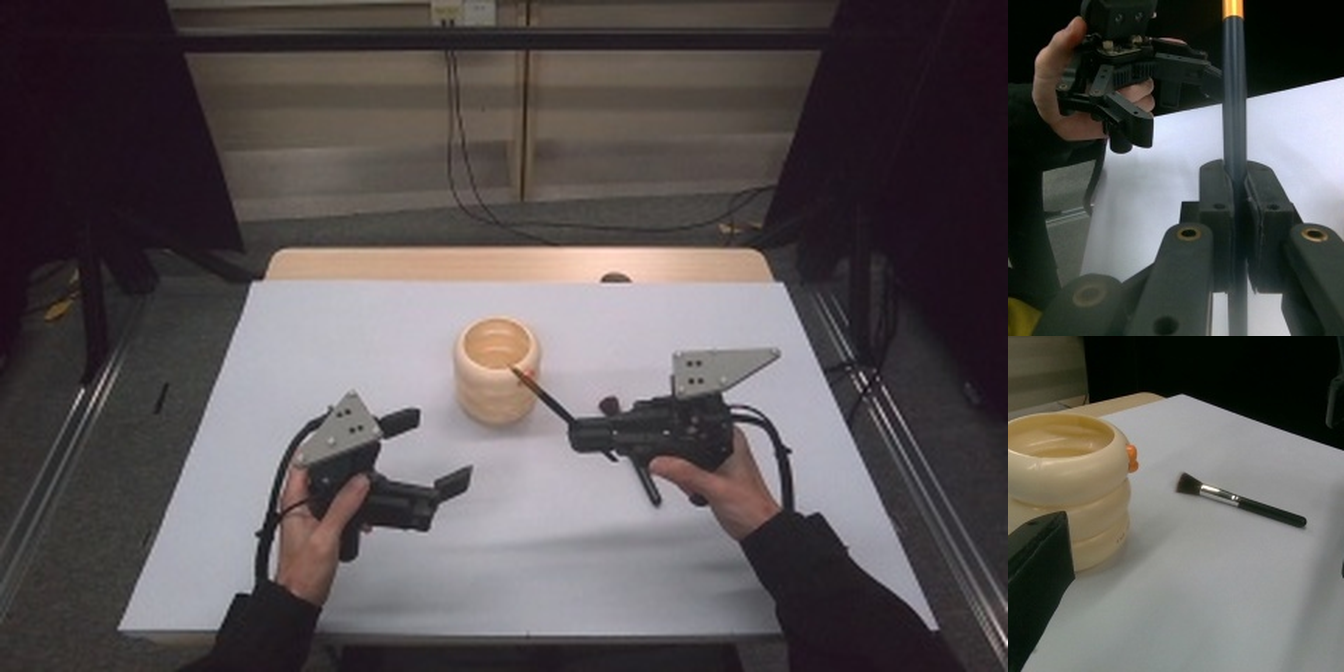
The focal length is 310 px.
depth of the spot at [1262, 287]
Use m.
0.075

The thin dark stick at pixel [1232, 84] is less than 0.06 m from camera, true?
no

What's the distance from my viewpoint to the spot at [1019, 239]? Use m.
0.470

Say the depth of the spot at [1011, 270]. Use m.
0.400

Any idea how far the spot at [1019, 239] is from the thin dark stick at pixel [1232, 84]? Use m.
0.471

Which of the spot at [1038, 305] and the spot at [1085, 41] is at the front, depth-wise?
spot at [1085, 41]

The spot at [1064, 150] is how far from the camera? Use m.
0.355

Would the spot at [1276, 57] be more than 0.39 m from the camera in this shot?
yes

